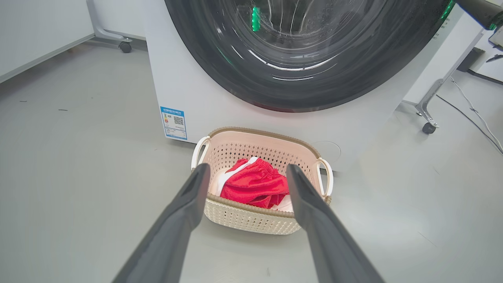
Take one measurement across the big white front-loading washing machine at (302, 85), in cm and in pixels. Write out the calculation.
Real size ≈ 56.2 cm
Opposite edges: (155, 85), (411, 85)
Apparent size = 411 - 155 = 256 px
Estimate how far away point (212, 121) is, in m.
0.508
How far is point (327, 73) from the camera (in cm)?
35.9
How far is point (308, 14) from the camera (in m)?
0.340
